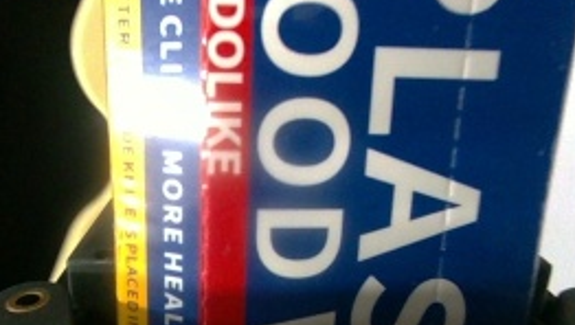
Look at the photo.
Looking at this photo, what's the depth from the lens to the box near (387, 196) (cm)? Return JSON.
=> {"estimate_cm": 6.5}
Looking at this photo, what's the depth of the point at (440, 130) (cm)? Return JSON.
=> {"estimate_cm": 6.4}
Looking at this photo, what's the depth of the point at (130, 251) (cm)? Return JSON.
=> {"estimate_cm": 6.4}
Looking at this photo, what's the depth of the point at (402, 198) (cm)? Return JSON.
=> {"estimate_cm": 6.5}
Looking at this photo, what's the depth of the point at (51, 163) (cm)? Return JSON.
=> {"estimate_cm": 82.9}
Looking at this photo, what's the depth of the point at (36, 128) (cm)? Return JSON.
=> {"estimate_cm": 81.1}
